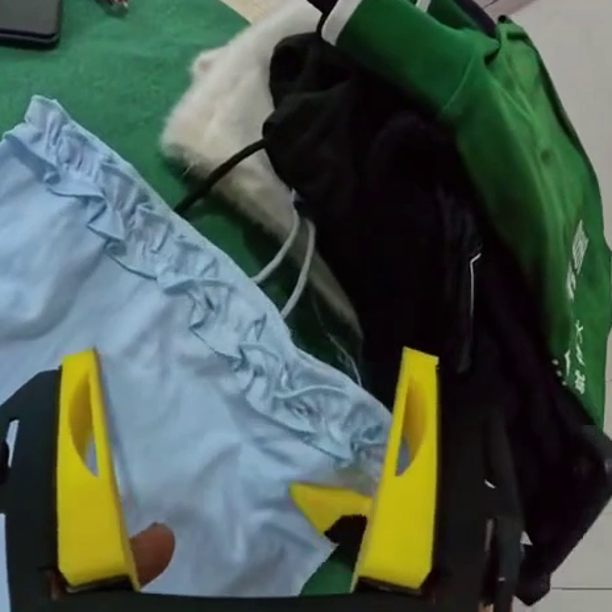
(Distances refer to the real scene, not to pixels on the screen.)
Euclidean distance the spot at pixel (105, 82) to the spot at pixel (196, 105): 8 centimetres.
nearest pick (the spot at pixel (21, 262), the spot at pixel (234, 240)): The spot at pixel (21, 262).
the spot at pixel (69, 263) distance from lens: 18 centimetres.
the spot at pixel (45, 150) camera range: 18 centimetres.
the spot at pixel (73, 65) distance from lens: 22 centimetres.
